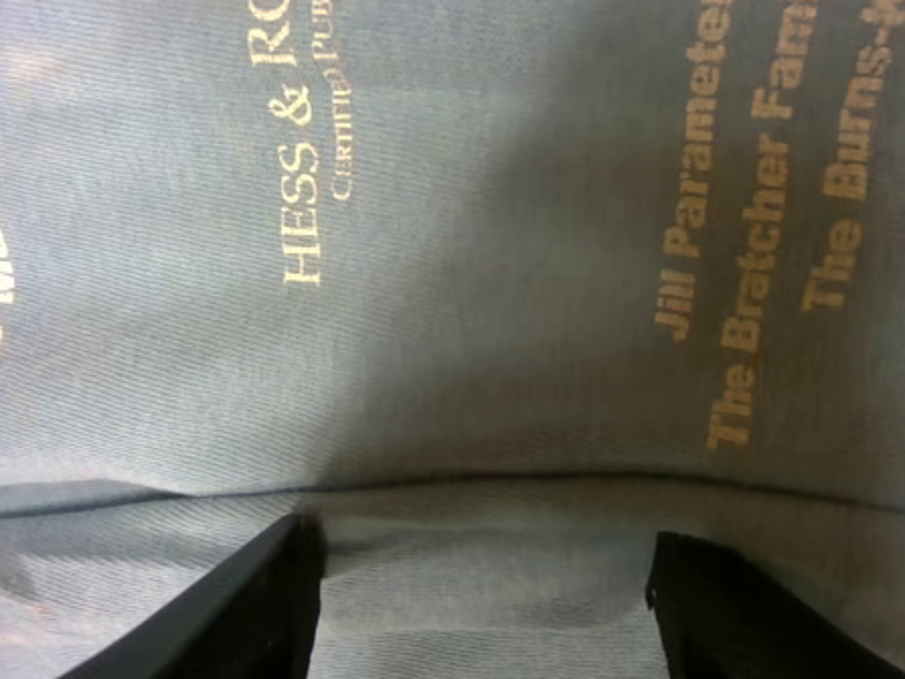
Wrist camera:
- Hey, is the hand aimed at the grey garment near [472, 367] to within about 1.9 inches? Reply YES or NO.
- YES
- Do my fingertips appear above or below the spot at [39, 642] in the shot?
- Above
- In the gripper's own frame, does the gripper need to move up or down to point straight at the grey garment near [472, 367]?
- Up
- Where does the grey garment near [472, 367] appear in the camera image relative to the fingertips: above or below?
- Above
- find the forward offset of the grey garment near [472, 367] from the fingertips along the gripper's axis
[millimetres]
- Around 12 millimetres
